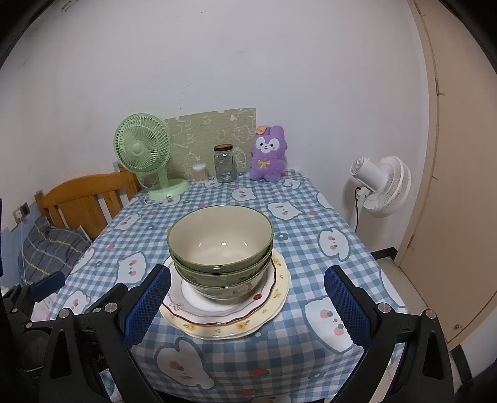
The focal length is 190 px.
Exchanging the fan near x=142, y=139 with the jar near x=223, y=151, does the fan travel toward the image's right or left side?
Answer: Right
Is it wrong to say that the jar sits right of the fan from the camera's point of view?
Answer: No
